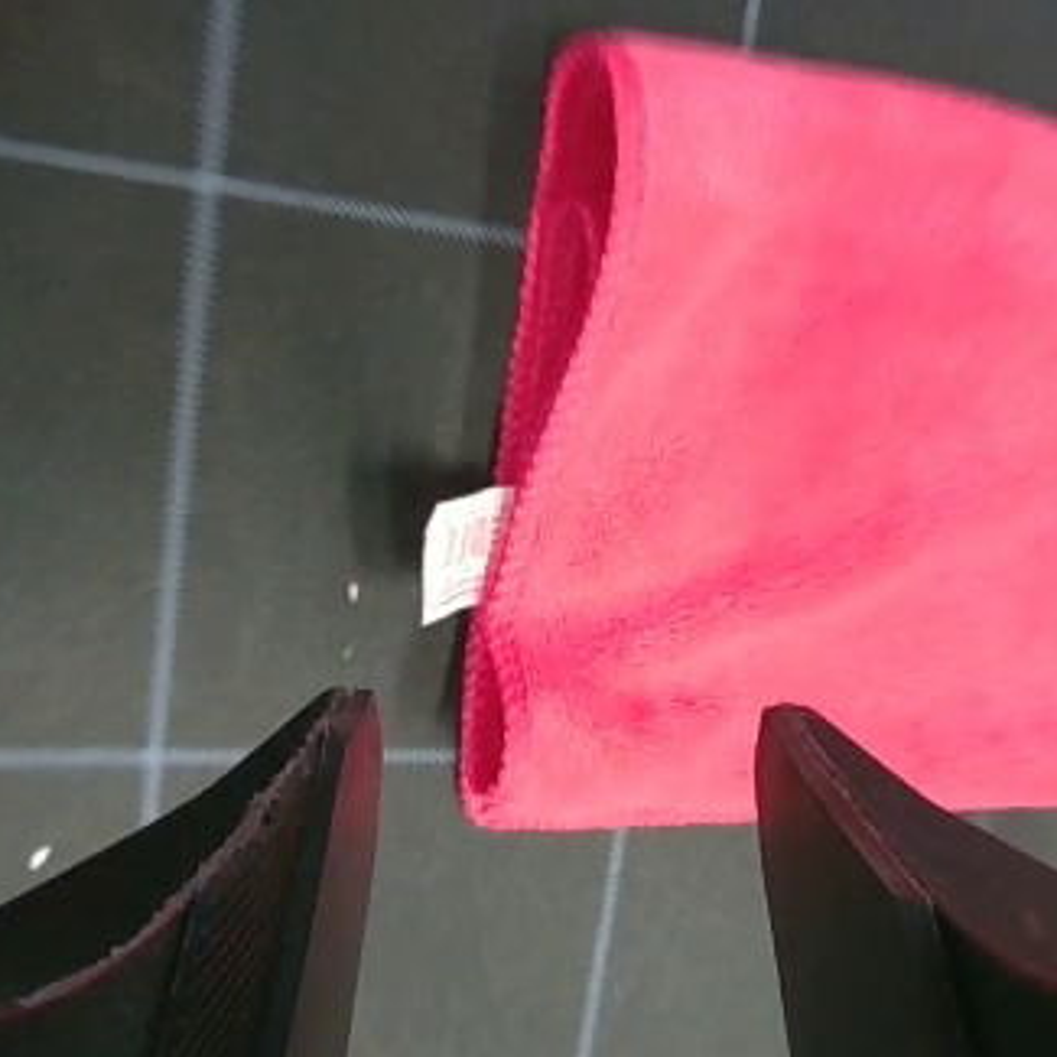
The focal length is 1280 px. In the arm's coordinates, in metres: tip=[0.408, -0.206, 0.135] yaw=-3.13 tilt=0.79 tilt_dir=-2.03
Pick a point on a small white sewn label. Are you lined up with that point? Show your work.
Small white sewn label: pixel (466, 525)
Going straight down, the gripper lands at: (321, 564)
Error right in the picture ≈ 0.024 m
Error up in the picture ≈ 0.009 m
Picture right, in the arm's axes = (cos(yaw), sin(yaw)) = (cos(-3.13), sin(-3.13)) = (-1.000, -0.012)
Picture up, in the arm's axes = (-sin(yaw), cos(yaw)) = (0.012, -1.000)
Move = error right · picture right + error up · picture up = 0.024 · (-1.000, -0.012) + 0.009 · (0.012, -1.000) = (-0.024, -0.009) m
New position = tip + move = (0.408, -0.206) + (-0.024, -0.009) = (0.384, -0.215) m
Length of the move = √((-0.024)² + (-0.009)²) = 0.026 m
Lined up (within 0.02 m)? 0.026 ≥ 0.02, so no
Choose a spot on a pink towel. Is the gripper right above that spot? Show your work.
Pink towel: pixel (1035, 450)
Going straight down, the gripper lands at: (321, 564)
Error right in the picture ≈ 0.163 m
Error up in the picture ≈ 0.019 m
Picture right, in the arm's axes = (cos(yaw), sin(yaw)) = (cos(-3.13), sin(-3.13)) = (-1.000, -0.012)
Picture up, in the arm's axes = (-sin(yaw), cos(yaw)) = (0.012, -1.000)
Move = error right · picture right + error up · picture up = 0.163 · (-1.000, -0.012) + 0.019 · (0.012, -1.000) = (-0.163, -0.021) m
New position = tip + move = (0.408, -0.206) + (-0.163, -0.021) = (0.245, -0.227) m
Length of the move = √((-0.163)² + (-0.021)²) = 0.164 m
Lined up (within 0.02 m)? 0.164 ≥ 0.02, so no
